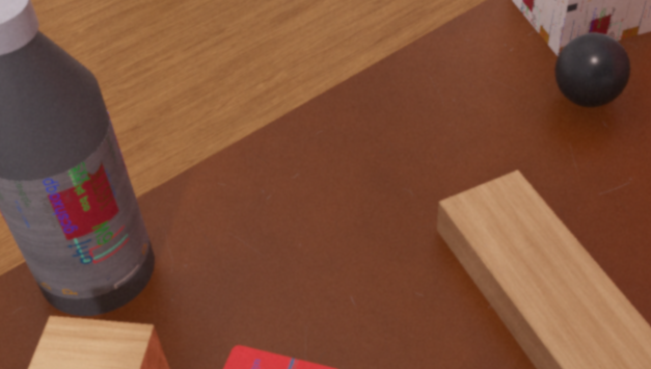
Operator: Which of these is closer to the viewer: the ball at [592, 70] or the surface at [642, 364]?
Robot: the surface at [642, 364]
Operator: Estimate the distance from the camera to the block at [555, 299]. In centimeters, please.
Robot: The block at [555, 299] sits about 40.6 cm away.
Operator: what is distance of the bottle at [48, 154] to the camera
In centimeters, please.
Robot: About 36.4 cm.
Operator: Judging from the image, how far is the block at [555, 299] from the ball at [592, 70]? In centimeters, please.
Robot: Straight line: 15.2 cm.
